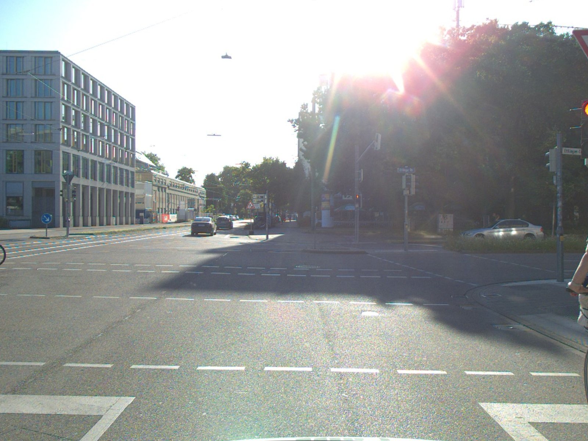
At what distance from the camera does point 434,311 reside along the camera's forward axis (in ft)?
33.8

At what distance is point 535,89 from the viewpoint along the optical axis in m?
43.3

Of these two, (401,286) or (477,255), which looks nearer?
(401,286)

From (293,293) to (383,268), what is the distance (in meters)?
6.52

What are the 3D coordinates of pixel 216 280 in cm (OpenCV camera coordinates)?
(-190, 141, 1466)

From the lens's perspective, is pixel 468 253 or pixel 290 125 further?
pixel 290 125

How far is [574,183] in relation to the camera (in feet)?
134

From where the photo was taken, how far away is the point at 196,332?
8035 millimetres

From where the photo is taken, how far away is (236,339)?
7755 millimetres

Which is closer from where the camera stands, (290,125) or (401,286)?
(401,286)

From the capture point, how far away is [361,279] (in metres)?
15.5

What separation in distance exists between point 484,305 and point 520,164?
34748mm

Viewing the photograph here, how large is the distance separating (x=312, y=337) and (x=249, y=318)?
178cm

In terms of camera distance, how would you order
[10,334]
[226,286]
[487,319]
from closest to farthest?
[10,334] → [487,319] → [226,286]

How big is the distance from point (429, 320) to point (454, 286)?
5.04 meters

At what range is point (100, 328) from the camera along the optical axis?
325 inches

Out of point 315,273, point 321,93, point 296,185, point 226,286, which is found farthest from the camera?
point 296,185

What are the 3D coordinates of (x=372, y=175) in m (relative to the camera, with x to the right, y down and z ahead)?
(5.90, -3.23, 44.77)

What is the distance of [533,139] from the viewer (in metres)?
47.9

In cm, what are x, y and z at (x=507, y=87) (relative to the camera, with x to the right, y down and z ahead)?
(1538, -916, 4233)

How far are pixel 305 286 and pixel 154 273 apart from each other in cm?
444

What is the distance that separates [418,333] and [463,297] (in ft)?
13.9

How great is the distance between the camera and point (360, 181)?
45955 millimetres
